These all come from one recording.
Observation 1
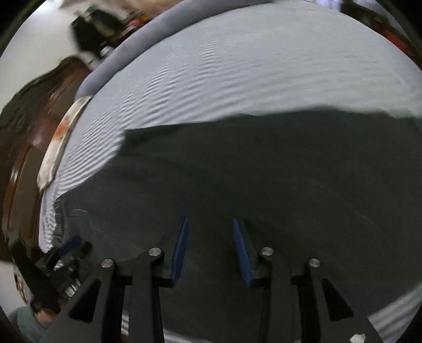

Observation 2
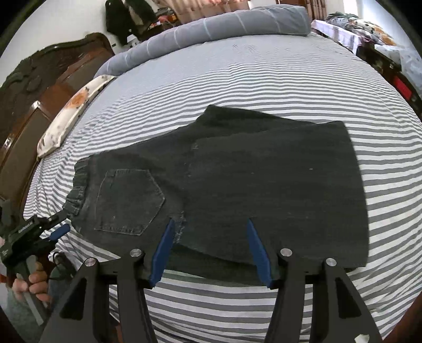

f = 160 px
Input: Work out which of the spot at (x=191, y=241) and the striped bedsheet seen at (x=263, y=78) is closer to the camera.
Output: the spot at (x=191, y=241)
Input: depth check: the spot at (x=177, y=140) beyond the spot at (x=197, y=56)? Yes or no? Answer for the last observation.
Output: No
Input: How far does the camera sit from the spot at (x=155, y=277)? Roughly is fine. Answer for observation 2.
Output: Its depth is about 6 cm.
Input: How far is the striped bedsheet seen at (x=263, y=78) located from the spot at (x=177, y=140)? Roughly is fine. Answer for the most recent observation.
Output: 26 cm or so.
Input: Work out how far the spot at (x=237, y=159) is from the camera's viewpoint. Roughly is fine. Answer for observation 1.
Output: Roughly 15 cm from the viewpoint.
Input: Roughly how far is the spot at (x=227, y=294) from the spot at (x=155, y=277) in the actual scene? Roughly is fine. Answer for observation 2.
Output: Around 12 cm, point to point.
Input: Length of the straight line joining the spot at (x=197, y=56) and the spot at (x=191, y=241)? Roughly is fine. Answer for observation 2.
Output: Looks like 70 cm.
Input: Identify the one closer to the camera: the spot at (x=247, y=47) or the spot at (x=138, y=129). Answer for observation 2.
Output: The spot at (x=138, y=129), I think.
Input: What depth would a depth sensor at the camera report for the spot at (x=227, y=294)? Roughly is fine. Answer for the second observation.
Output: I'd estimate 14 cm.
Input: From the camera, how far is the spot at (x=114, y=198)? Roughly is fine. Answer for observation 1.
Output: I'd say 20 cm.
